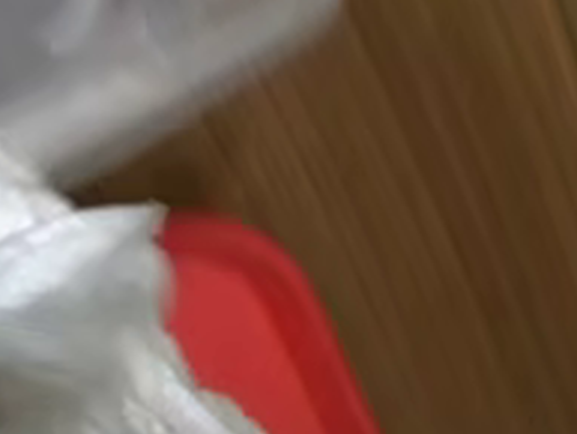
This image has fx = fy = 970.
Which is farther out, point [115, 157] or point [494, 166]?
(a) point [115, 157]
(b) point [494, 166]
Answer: (b) point [494, 166]
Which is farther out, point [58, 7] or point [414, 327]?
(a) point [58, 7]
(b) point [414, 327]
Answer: (b) point [414, 327]
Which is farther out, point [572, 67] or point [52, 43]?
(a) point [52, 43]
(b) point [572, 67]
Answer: (b) point [572, 67]
